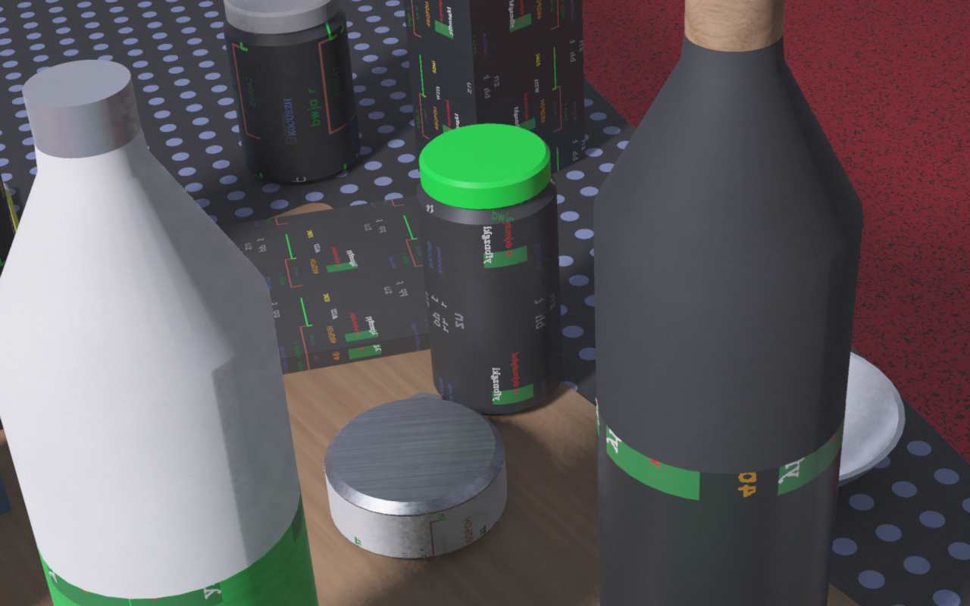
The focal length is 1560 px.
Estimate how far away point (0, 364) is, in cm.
45.7
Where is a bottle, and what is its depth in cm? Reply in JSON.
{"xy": [142, 374], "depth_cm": 44.6}
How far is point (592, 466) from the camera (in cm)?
76.9
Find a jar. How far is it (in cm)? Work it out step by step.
Pixel: (292, 88)
Endpoints: (233, 95), (352, 82)
Size in pixels = √((352 − 233)² + (95 − 82)²) = 120 px
Actual size ≈ 7.6 cm
Depth = focal length × actual size / size in pixels = 1560 × 7.6 / 120 = 98.8 cm
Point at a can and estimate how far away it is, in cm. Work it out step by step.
Pixel: (416, 478)
Endpoints: (327, 484), (505, 473)
Size in pixels = √((505 − 327)² + (484 − 473)²) = 178 px
Actual size ≈ 8.2 cm
Depth = focal length × actual size / size in pixels = 1560 × 8.2 / 178 = 71.9 cm
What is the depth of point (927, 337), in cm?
208.7
